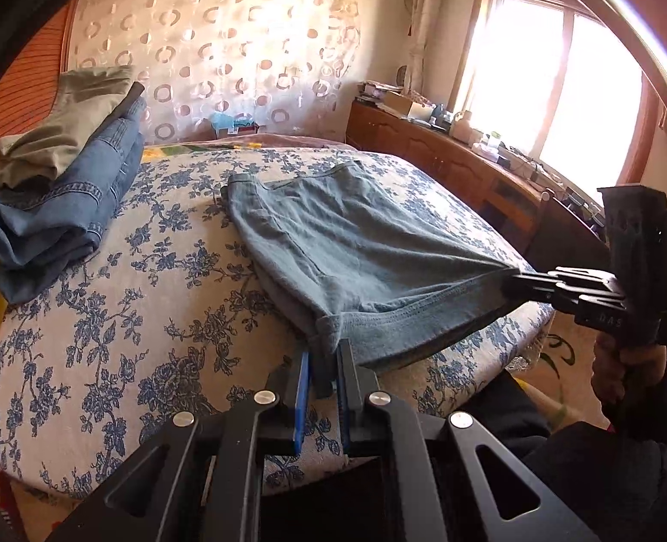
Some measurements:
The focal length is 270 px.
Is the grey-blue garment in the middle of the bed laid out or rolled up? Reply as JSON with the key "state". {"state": "laid out"}
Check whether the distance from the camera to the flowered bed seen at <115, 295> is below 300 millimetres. yes
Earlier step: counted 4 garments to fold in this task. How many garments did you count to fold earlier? 4 garments
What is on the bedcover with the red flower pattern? The flower pattern is blue, not red.
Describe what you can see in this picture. Black grippers are handling a grey-blue garment on a flower-patterned bed, with a pile of clothes to the left and a cluttered wooden sideboard under a bright window.
